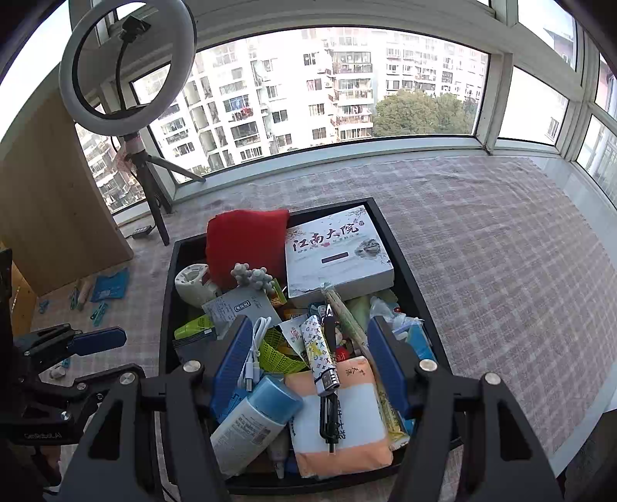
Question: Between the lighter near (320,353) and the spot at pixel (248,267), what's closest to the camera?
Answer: lighter near (320,353)

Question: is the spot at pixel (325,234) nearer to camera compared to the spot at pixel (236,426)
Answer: Nope.

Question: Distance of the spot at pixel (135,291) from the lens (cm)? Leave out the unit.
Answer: 34.8

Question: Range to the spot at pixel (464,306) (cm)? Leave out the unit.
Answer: 27.4

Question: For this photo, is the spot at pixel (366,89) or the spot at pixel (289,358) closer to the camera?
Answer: spot at pixel (289,358)

